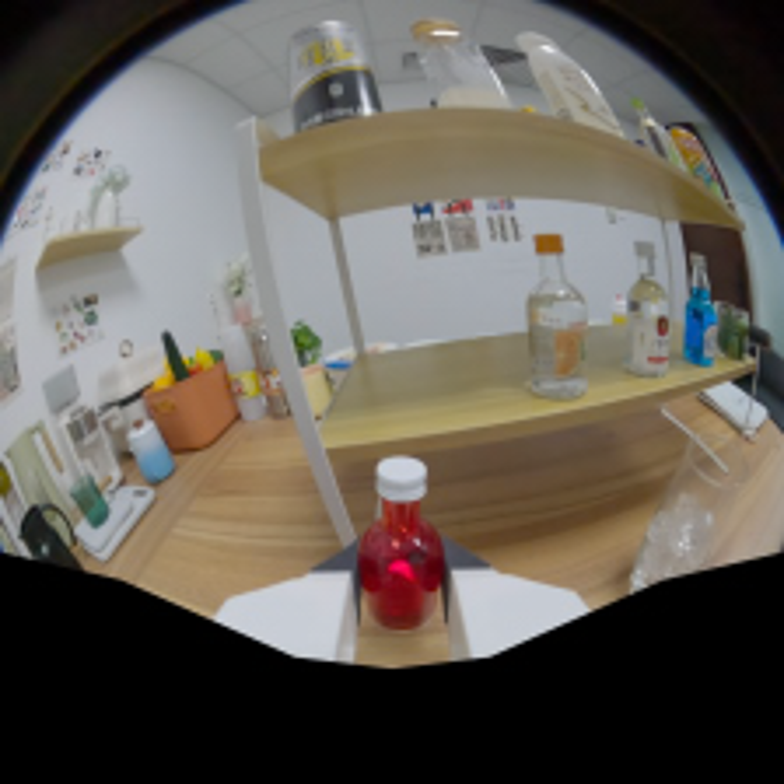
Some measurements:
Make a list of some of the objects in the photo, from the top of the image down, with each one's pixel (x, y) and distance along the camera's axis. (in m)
- clear bottle with orange cap: [558, 313]; 0.144 m
- orange basket: [194, 411]; 0.514 m

